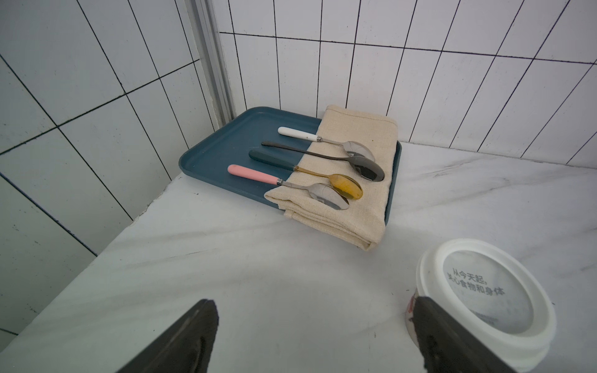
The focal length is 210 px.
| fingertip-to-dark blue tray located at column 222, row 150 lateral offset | Left: 5.5 inches |
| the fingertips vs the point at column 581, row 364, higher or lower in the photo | Higher |
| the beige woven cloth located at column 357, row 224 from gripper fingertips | 5.0 inches |
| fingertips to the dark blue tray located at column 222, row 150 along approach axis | 10.7 inches |
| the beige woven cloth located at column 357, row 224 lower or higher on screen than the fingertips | Higher |
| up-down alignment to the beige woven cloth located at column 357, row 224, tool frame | Down: 1.6 inches |
